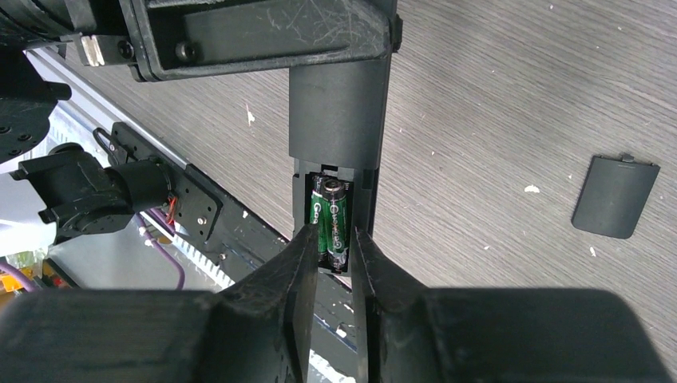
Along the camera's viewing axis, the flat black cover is 24.6 cm out.
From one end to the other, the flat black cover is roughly 6.1 cm.
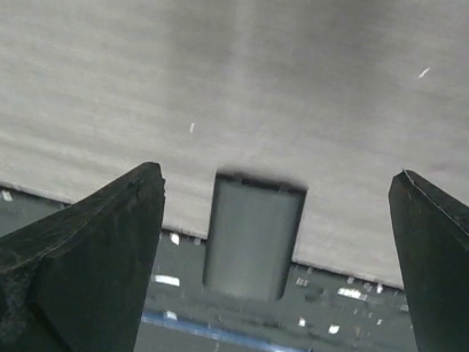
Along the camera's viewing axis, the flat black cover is 22.2 cm out.
